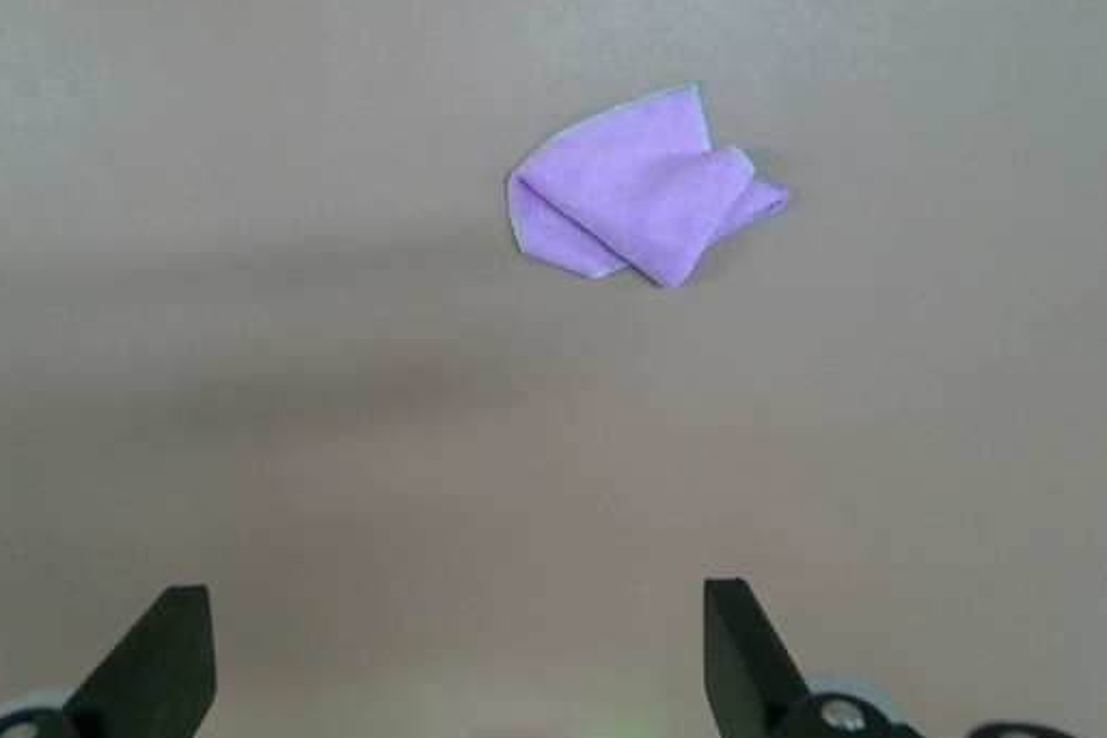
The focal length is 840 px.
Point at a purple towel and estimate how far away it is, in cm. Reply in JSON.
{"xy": [629, 188], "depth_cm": 58.4}
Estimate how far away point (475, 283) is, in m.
0.62
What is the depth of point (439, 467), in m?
0.65
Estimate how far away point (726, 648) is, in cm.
13.3
